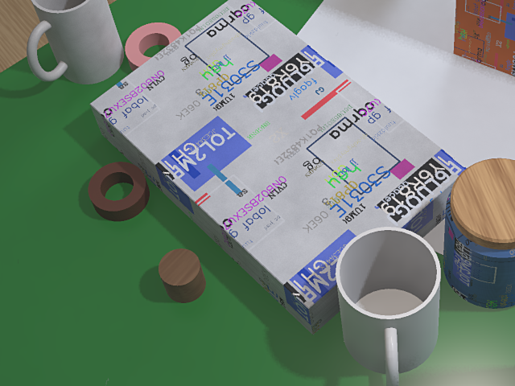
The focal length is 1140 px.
Relative to the camera, the cylinder @ (182, 275) sits at a depth of 999 millimetres.
Taking depth into account, the box @ (274, 152) and the mug @ (389, 288) are 160 millimetres apart.
In camera coordinates, the mug @ (389, 288) has a depth of 1001 millimetres.
The z-distance from the camera to the box @ (274, 152) is 1034 millimetres.
By my estimate, pixel (375, 3) is 1183 millimetres from the camera.
The distance between the lens and pixel (413, 273) is 963 millimetres.
Pixel (165, 267) appears at a camera distance of 1005 millimetres.
The depth of pixel (31, 210) is 1095 millimetres.
